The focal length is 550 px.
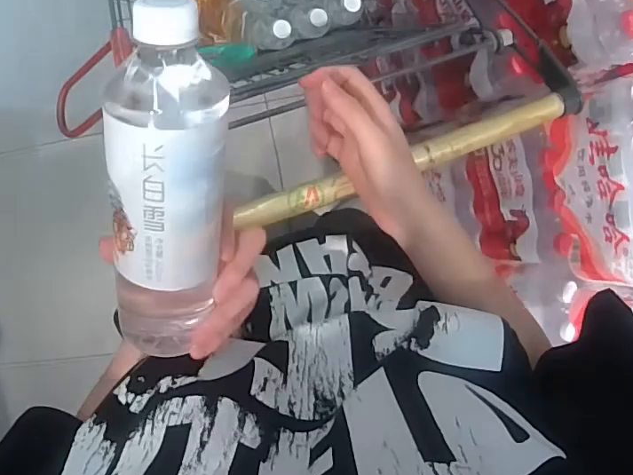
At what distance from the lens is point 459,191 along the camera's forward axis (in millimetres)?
989

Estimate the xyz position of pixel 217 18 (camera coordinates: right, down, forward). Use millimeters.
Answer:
(-160, -377, 886)

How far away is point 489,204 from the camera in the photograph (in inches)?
35.07

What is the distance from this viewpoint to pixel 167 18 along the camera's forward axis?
0.218 m

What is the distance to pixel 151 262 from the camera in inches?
10.98

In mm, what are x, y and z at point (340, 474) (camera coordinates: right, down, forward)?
(18, 114, 249)

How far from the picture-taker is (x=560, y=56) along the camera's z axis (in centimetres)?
63.5

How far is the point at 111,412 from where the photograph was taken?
32.1 cm

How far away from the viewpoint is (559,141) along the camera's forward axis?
69.7 centimetres

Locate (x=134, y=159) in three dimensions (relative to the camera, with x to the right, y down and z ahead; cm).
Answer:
(-8.3, -3.6, 24.0)

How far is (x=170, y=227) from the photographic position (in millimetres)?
265

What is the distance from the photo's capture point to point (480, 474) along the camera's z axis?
22.8 cm
